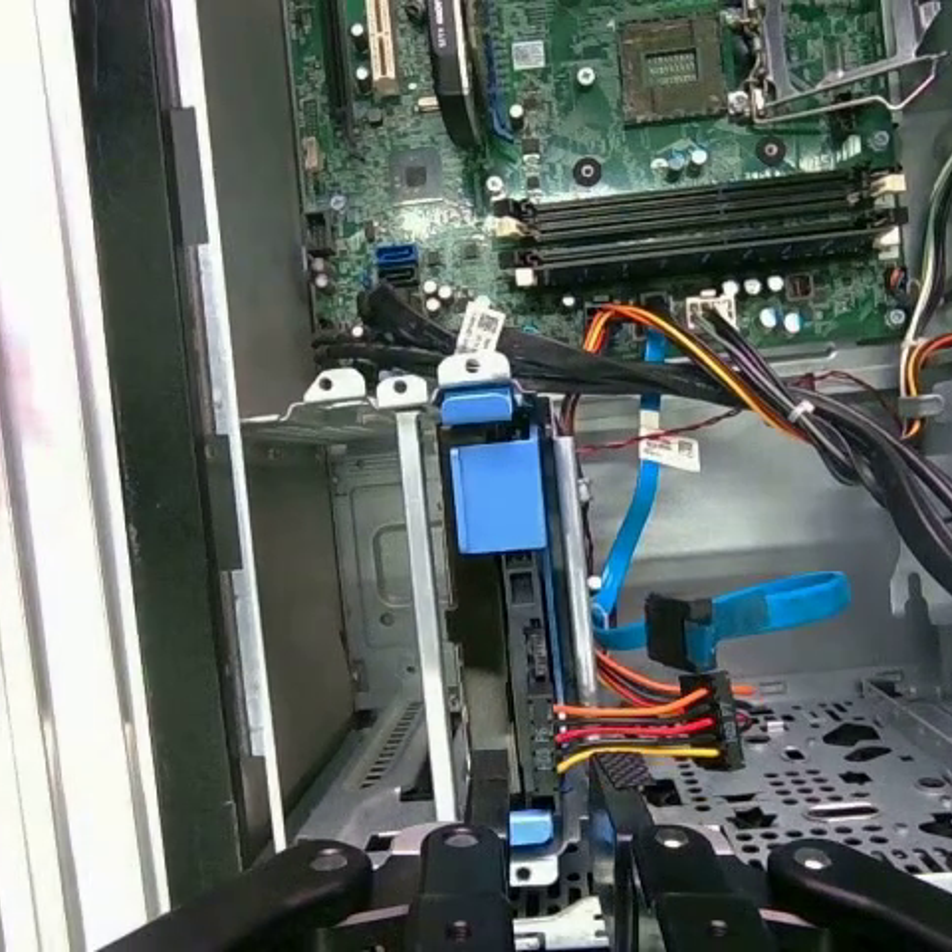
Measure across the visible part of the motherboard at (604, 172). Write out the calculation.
Physical size ≈ 23.9 cm
Edge pixels: (302, 172), (895, 172)
Size in pixels = 895 − 302 = 593 px
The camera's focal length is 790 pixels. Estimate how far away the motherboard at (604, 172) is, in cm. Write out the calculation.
Distance = focal length × physical size / size in pixels = 790 × 23.9 / 593 = 31.8 cm
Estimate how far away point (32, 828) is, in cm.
36.9
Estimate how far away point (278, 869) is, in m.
0.106
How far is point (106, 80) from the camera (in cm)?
17.7
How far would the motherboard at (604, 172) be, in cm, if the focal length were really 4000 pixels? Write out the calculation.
Distance = focal length × physical size / size in pixels = 4000 × 23.9 / 593 = 161.2 cm
